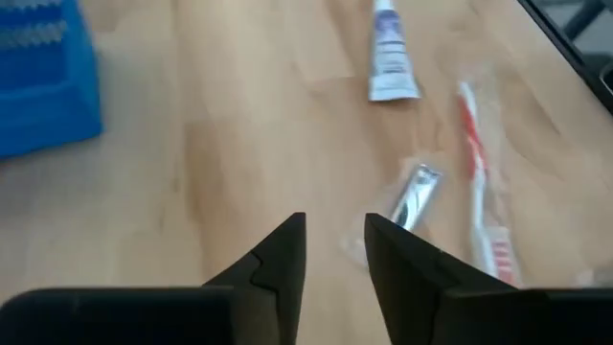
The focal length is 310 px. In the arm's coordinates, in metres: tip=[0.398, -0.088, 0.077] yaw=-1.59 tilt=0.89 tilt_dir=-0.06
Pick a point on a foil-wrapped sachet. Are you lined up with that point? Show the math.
Foil-wrapped sachet: at (413, 195)
Going straight down, the gripper lands at: (319, 279)
Gap right in the picture ~ 0.063 m
Gap up in the picture ~ 0.054 m
Picture right, in the arm's axes = (cos(yaw), sin(yaw)) = (cos(-1.59), sin(-1.59)) = (-0.019, -1.000)
Picture up, in the arm's axes = (-sin(yaw), cos(yaw)) = (1.000, -0.019)
Move = gap right * picture right + gap up * picture up = 0.063 * (-0.019, -1.000) + 0.054 * (1.000, -0.019) = (0.053, -0.064) m
New position = tip + move = (0.398, -0.088) + (0.053, -0.064) = (0.451, -0.152) m
Length of the move = sqrt(0.053**2 + (-0.064)**2) = 0.083 m
Lined up (within 0.02 m)? 0.083 >= 0.02, so no
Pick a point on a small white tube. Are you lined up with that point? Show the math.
Small white tube: at (389, 65)
Going straight down, the gripper lands at: (319, 279)
Gap right in the picture ~ 0.054 m
Gap up in the picture ~ 0.153 m
Picture right, in the arm's axes = (cos(yaw), sin(yaw)) = (cos(-1.59), sin(-1.59)) = (-0.019, -1.000)
Picture up, in the arm's axes = (-sin(yaw), cos(yaw)) = (1.000, -0.019)
Move = gap right * picture right + gap up * picture up = 0.054 * (-0.019, -1.000) + 0.153 * (1.000, -0.019) = (0.152, -0.057) m
New position = tip + move = (0.398, -0.088) + (0.152, -0.057) = (0.550, -0.145) m
Length of the move = sqrt(0.152**2 + (-0.057)**2) = 0.162 m
Lined up (within 0.02 m)? 0.162 >= 0.02, so no
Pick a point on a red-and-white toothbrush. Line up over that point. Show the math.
Red-and-white toothbrush: at (484, 230)
Going straight down, the gripper lands at: (319, 279)
Gap right in the picture ~ 0.103 m
Gap up in the picture ~ 0.030 m
Picture right, in the arm's axes = (cos(yaw), sin(yaw)) = (cos(-1.59), sin(-1.59)) = (-0.019, -1.000)
Picture up, in the arm's axes = (-sin(yaw), cos(yaw)) = (1.000, -0.019)
Move = gap right * picture right + gap up * picture up = 0.103 * (-0.019, -1.000) + 0.030 * (1.000, -0.019) = (0.028, -0.104) m
New position = tip + move = (0.398, -0.088) + (0.028, -0.104) = (0.426, -0.192) m
Length of the move = sqrt(0.028**2 + (-0.104)**2) = 0.108 m
Lined up before the move (within 0.02 m)? 0.108 >= 0.02, so no
